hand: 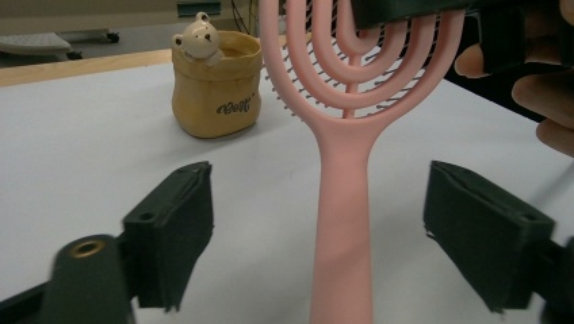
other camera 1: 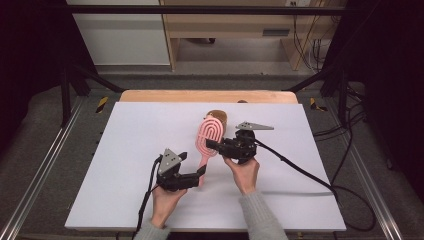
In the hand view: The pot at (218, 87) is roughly 72 millimeters across.
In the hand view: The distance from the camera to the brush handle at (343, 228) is 110 millimeters.
